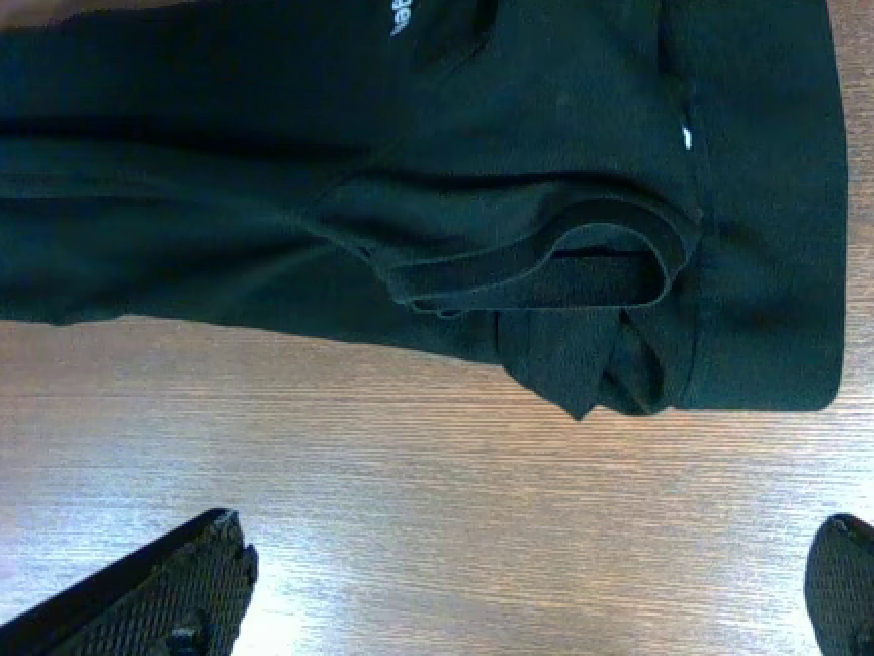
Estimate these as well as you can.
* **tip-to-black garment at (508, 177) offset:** left by 10 millimetres, up by 5 millimetres, forward by 203 millimetres
